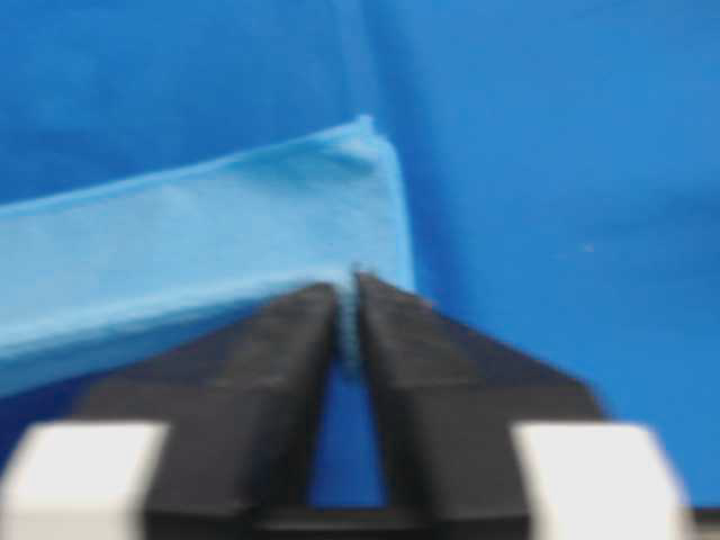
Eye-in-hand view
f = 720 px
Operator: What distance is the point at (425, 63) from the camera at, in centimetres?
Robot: Somewhere near 26 cm.
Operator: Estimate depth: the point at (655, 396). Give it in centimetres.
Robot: Approximately 21 cm.
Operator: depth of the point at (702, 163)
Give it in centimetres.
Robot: The point at (702, 163) sits about 24 cm away.
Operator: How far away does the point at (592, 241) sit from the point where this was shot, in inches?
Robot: 9 in, roughly.
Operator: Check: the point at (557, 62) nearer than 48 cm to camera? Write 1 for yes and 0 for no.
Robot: 1
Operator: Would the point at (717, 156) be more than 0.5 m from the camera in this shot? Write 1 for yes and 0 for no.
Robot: 0
